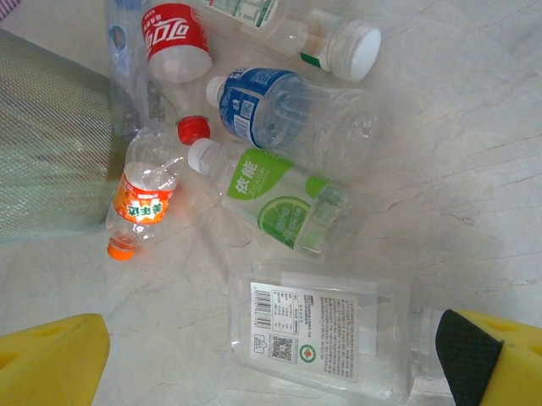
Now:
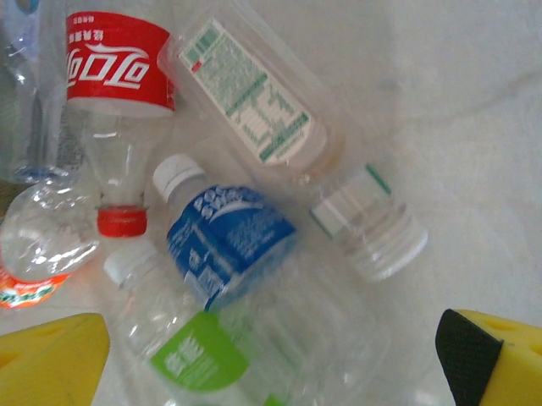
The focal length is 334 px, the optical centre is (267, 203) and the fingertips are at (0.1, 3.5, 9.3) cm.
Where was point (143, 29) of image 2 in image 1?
[180, 7]
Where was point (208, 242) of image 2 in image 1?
[241, 88]
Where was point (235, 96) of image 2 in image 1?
[234, 3]
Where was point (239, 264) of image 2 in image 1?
[262, 90]
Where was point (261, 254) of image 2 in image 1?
[274, 80]
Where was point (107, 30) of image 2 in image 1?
[162, 13]
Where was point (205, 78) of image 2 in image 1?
[217, 4]
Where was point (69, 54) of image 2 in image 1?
[145, 36]
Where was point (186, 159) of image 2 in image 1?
[223, 75]
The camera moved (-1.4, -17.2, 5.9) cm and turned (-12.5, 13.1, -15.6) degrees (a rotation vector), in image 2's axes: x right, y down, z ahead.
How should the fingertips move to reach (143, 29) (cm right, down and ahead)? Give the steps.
Match in image 1: (180, 7)
Lens distortion: small
Without the rotation = (180, 7) rotated by (12.5, -13.1, 15.6) degrees = (152, -164)
Shift in y = -164 − 29 = -193 px
Pixels from centre = -164 − 203 = -367 px
Depth = (focal length × move down − pixels from centre × move ahead) ÷ shift = (334 × (-17.2) − (-367) × 5.9) ÷ (-193) = (-5744.8 − (-2165.3)) ÷ (-193) = -3579.5 ÷ (-193) = 18.5 cm
Right of the camera ≈ -6.9 cm
Down from the camera ≈ -9.8 cm
Offset = (right, down, depth) − fingertips = (-6.9, -9.8, 18.5) − (0.1, 3.5, 9.3) = (-7.0, -13.3, 9.2) cm
Would the fingertips close on that exact spot? no
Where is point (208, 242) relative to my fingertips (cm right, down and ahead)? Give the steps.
Match in image 1: (241, 88)
Lens distortion: small
Without the rotation = (241, 88) rotated by (12.5, -13.1, 15.6) degrees = (203, -22)
Shift in y = -22 − 242 = -264 px
Pixels from centre = -22 − 203 = -225 px
Depth = (focal length × move down − pixels from centre × move ahead) ÷ shift = (334 × (-17.2) − (-225) × 5.9) ÷ (-264) = (-5744.8 − (-1327.5)) ÷ (-264) = -4417.3 ÷ (-264) = 16.7 cm
Right of the camera = (x − centre x) × depth ÷ focal length = (208 − 267) × 16.7 ÷ 334 = -2.9 cm
Down from the camera = (y − centre y) × depth ÷ focal length = (242 − 203) × 16.7 ÷ 334 = 1.9 cm
Offset = (right, down, depth) − fingertips = (-2.9, 1.9, 16.7) − (0.1, 3.5, 9.3) = (-3.0, -1.6, 7.4) cm
Would the fingertips close on that exact spot? no
